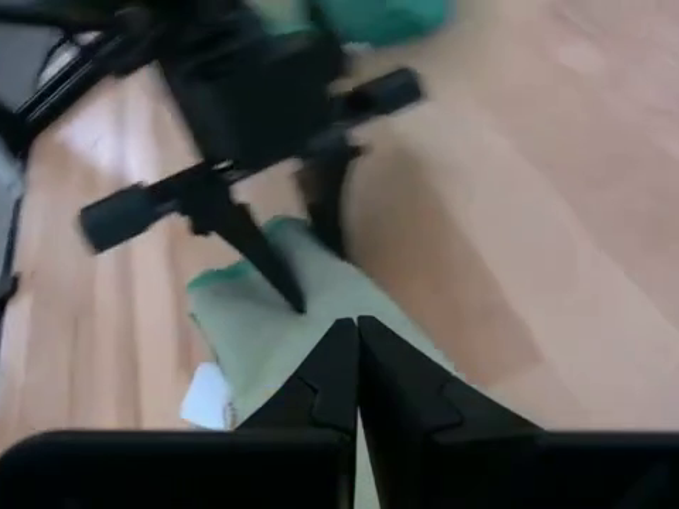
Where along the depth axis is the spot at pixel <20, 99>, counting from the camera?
64.2 centimetres.
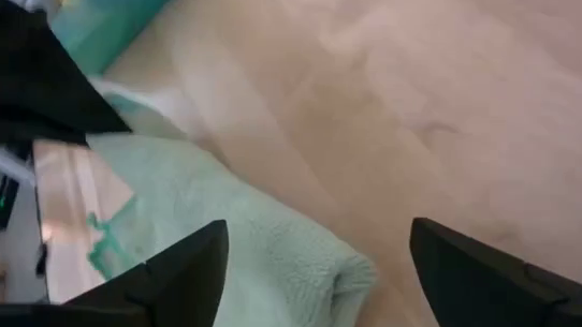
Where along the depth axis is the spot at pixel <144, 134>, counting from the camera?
21.0 centimetres.
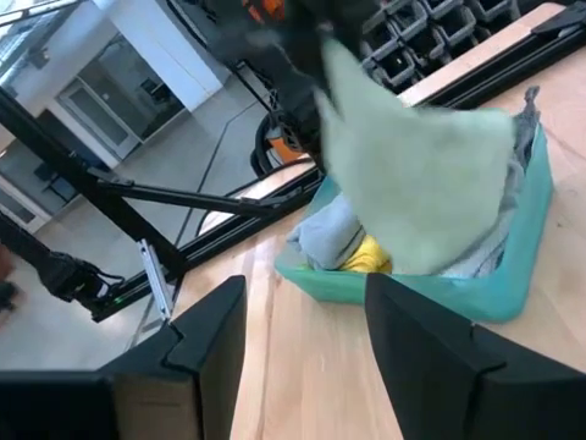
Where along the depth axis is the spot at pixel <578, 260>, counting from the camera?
33.1 centimetres.
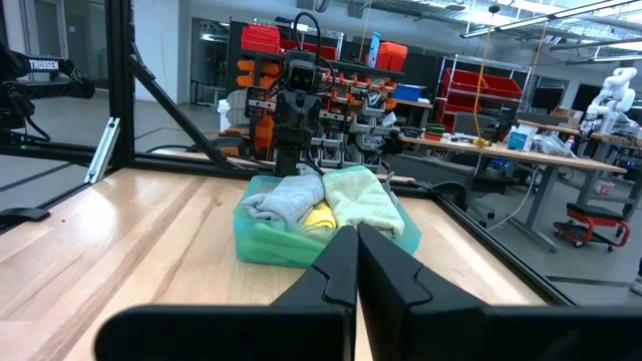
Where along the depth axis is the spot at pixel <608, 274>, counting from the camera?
246.9 centimetres.
